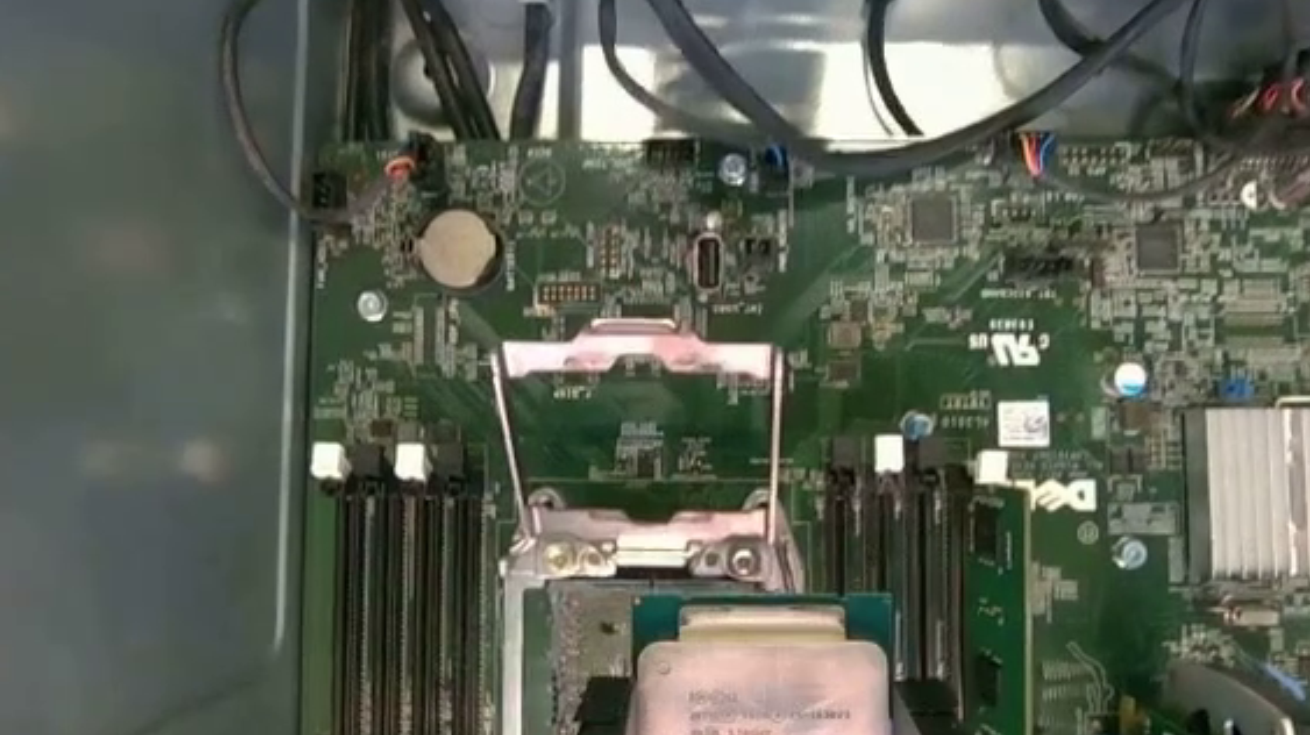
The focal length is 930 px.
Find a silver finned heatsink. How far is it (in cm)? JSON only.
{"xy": [1290, 503], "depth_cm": 22.0}
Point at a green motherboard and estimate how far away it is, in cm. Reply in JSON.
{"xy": [1015, 333], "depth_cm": 23.8}
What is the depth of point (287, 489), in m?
0.232
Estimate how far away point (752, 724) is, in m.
0.155
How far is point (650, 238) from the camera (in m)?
0.242
